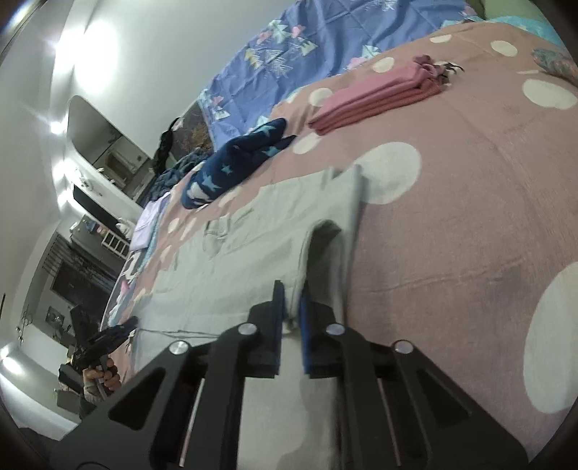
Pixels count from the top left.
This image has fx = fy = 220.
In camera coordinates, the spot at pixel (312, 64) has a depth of 76.6 cm.
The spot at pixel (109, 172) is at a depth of 296.2 cm.
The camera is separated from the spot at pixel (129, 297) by 65.1 cm.
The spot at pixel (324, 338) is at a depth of 7.7 cm.
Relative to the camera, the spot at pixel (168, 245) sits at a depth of 68.6 cm.
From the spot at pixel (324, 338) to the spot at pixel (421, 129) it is 19.3 cm.
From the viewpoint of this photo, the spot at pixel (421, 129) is 16.4 cm away.
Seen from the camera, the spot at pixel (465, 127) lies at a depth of 12.3 cm.
